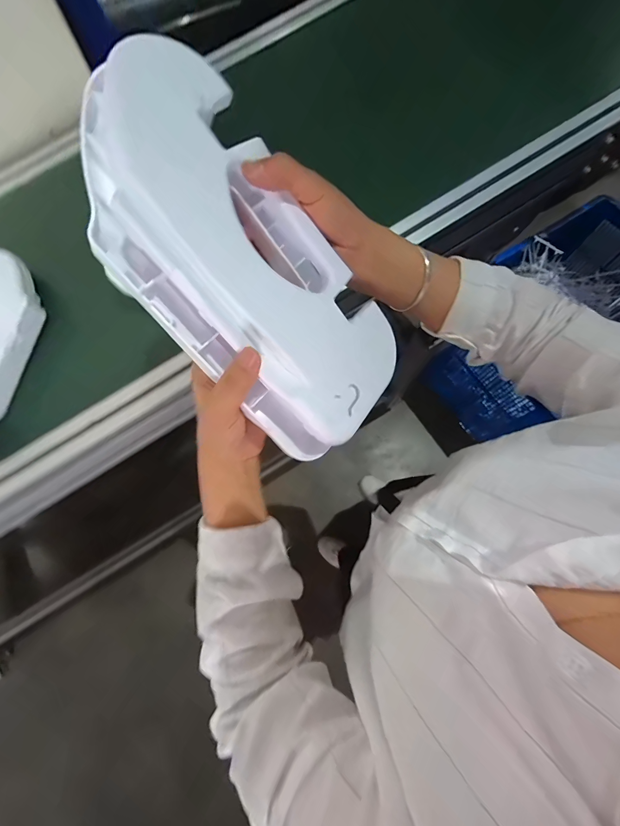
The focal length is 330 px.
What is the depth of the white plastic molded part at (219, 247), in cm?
23.7
